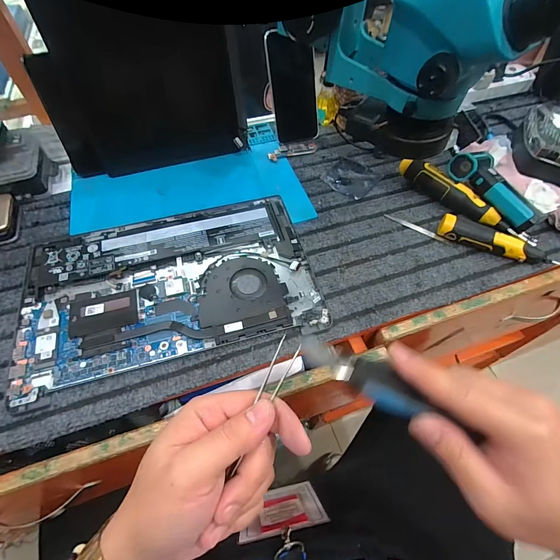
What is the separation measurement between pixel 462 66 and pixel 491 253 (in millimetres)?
271

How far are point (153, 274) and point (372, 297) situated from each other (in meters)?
0.285

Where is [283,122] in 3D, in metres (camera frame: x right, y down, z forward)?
(0.007, -0.276, 0.566)

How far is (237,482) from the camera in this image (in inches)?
8.06

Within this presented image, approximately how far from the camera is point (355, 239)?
46.5cm

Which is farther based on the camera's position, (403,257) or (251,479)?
(403,257)

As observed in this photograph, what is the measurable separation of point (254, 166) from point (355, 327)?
0.320 m

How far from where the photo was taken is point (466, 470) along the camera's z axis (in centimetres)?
21.1

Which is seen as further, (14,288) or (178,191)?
(178,191)

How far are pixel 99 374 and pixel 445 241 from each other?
0.475 metres

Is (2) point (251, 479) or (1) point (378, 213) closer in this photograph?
(2) point (251, 479)

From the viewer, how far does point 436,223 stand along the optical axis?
480 millimetres

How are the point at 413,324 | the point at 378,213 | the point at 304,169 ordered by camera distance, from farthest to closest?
the point at 304,169, the point at 378,213, the point at 413,324

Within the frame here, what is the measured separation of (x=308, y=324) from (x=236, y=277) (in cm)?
11.0

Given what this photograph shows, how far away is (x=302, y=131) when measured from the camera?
0.580 metres

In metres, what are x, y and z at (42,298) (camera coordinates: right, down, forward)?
(-0.293, 0.023, 0.398)

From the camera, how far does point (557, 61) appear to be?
2.039 ft

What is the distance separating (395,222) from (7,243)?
55.4 cm

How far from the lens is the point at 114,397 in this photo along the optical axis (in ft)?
1.127

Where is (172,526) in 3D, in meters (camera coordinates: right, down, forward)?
(-0.064, 0.146, 0.191)

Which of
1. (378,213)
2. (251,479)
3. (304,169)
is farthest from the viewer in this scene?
(304,169)

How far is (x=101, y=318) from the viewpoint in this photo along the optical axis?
0.382 m

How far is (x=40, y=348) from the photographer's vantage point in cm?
36.2
